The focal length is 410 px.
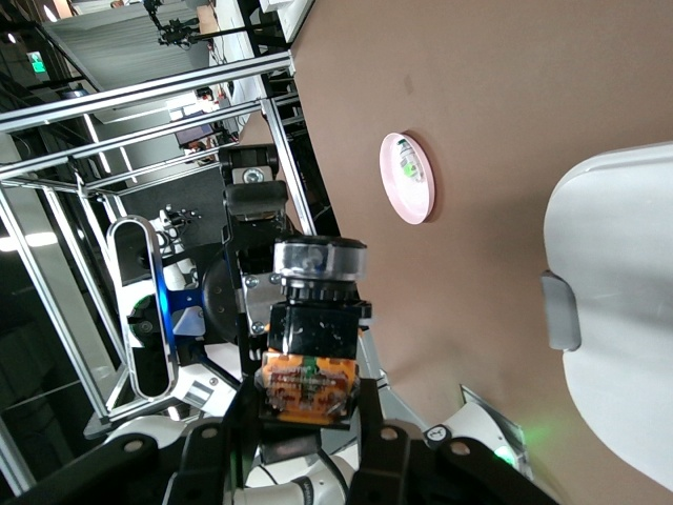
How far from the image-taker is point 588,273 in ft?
0.942

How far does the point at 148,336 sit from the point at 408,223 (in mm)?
719

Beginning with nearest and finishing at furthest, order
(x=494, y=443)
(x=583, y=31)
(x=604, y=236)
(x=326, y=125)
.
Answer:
(x=604, y=236) < (x=583, y=31) < (x=494, y=443) < (x=326, y=125)

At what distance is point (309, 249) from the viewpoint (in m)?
0.157

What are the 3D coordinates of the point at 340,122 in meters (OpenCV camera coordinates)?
(0.003, -0.350, 1.081)

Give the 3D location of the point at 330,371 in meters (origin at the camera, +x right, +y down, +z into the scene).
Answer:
(-0.003, 0.043, 0.148)

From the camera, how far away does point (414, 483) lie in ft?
0.344

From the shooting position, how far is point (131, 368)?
0.250 m

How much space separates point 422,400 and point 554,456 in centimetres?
55.8

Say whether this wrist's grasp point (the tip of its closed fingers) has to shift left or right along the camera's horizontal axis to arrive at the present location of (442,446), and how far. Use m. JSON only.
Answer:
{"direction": "right", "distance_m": 0.039}

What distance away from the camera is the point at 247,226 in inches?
9.92

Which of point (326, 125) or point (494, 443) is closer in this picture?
point (494, 443)

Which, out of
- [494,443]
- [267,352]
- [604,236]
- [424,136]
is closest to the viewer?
[267,352]

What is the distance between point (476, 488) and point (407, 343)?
1.112 meters

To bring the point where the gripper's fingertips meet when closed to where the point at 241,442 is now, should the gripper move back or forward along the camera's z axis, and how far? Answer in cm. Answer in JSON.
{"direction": "back", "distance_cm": 3.8}

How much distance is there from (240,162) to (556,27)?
0.371 meters

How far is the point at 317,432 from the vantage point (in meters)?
0.179

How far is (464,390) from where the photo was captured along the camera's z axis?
3.032 feet

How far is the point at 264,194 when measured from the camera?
0.245 metres

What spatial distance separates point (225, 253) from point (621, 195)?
24.6 centimetres

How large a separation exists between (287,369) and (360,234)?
1088mm

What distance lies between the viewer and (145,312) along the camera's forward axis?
24.7 centimetres

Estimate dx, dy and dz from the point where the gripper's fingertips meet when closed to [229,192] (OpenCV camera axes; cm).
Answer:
(-5.0, -9.4, 6.3)

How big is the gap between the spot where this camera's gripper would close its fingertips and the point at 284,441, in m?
0.025

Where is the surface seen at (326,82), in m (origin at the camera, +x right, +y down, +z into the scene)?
(-0.034, -0.455, 1.075)

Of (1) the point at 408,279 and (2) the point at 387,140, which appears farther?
(1) the point at 408,279

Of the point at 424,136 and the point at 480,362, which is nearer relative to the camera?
the point at 424,136
